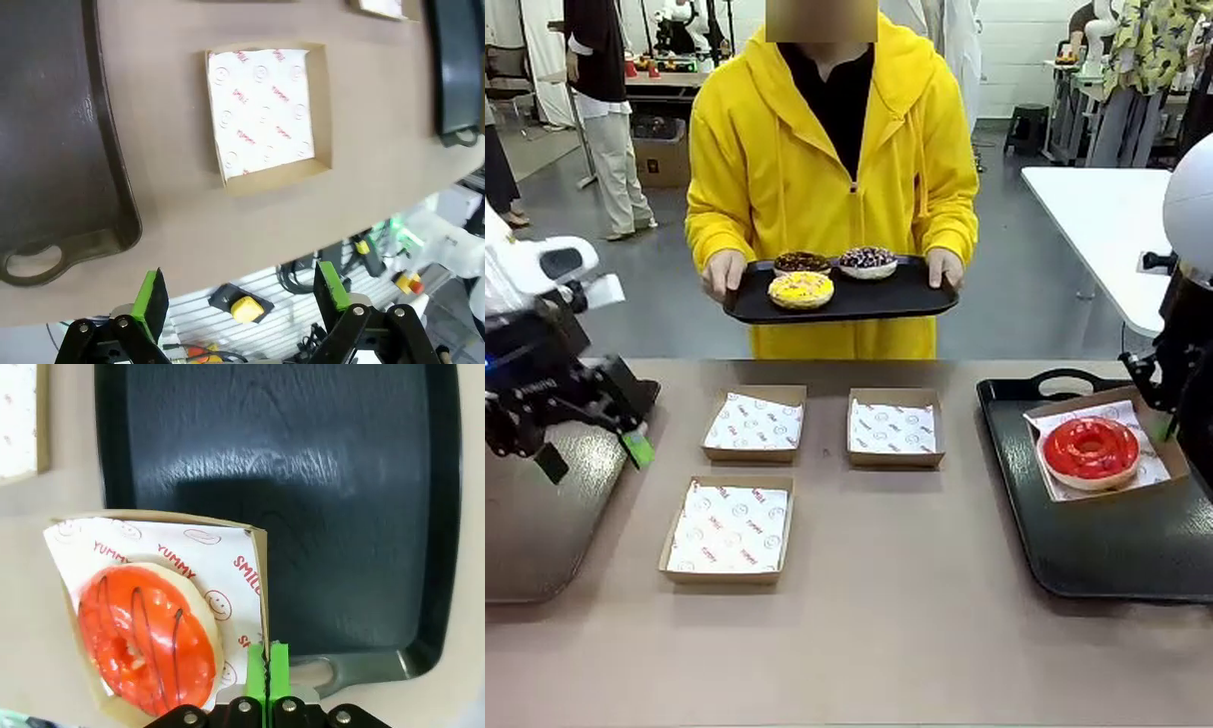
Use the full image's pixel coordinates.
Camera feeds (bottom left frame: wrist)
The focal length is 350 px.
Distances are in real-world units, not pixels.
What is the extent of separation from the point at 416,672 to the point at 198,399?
31.0cm

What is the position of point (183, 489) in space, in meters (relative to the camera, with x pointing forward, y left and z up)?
(0.286, 0.050, 0.047)

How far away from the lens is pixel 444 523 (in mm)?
256

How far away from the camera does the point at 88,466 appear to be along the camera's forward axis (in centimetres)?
29.6

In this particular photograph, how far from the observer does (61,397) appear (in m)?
0.282

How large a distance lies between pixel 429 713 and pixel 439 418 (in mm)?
314

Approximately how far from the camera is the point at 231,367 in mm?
257

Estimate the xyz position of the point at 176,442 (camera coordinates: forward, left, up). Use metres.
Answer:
(0.276, 0.055, 0.086)

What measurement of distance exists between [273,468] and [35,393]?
0.234 m

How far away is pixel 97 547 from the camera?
166 mm

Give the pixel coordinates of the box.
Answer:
(262, 587)

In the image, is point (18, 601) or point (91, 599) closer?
point (91, 599)

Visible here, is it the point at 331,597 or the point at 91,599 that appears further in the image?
the point at 331,597

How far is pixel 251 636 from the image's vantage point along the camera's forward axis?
161mm

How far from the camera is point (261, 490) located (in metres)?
0.280

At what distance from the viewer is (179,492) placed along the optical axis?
28.7cm

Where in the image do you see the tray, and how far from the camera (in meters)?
(338, 475), 0.270 meters

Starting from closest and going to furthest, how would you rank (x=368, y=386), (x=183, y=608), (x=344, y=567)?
(x=183, y=608) < (x=368, y=386) < (x=344, y=567)

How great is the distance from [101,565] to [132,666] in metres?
0.055
